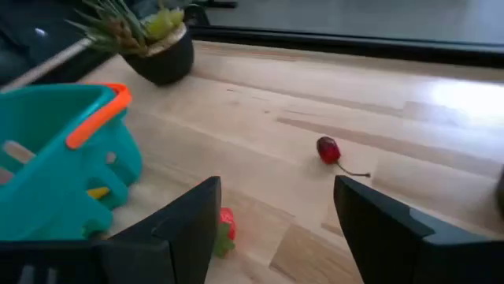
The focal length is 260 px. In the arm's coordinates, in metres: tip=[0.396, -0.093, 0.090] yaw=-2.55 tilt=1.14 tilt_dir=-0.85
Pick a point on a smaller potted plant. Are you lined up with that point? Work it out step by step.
Smaller potted plant: at (146, 35)
Spot straight below the gripper: (311, 264)
Error right in the picture ~ -0.170 m
Error up in the picture ~ 0.281 m
Picture right, in the arm's axes = (cos(yaw), sin(yaw)) = (cos(-2.55), sin(-2.55)) = (-0.830, -0.558)
Picture up, in the arm's axes = (-sin(yaw), cos(yaw)) = (0.558, -0.830)
Move = error right * picture right + error up * picture up = -0.170 * (-0.830, -0.558) + 0.281 * (0.558, -0.830) = (0.298, -0.138) m
Target = tip + move = (0.396, -0.093) + (0.298, -0.138) = (0.694, -0.231) m
Distance to move = sqrt(0.298**2 + (-0.138)**2) = 0.328 m
Lined up (within 0.02 m)? 0.328 >= 0.02, so no
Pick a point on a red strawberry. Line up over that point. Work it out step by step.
Red strawberry: at (226, 225)
Spot straight below the gripper: (311, 264)
Error right in the picture ~ -0.054 m
Error up in the picture ~ 0.023 m
Picture right, in the arm's axes = (cos(yaw), sin(yaw)) = (cos(-2.55), sin(-2.55)) = (-0.830, -0.558)
Picture up, in the arm's axes = (-sin(yaw), cos(yaw)) = (0.558, -0.830)
Move = error right * picture right + error up * picture up = -0.054 * (-0.830, -0.558) + 0.023 * (0.558, -0.830) = (0.058, 0.011) m
Target = tip + move = (0.396, -0.093) + (0.058, 0.011) = (0.454, -0.082) m
Distance to move = sqrt(0.058**2 + 0.011**2) = 0.059 m
Lined up before moving (within 0.02 m)? 0.059 >= 0.02, so no
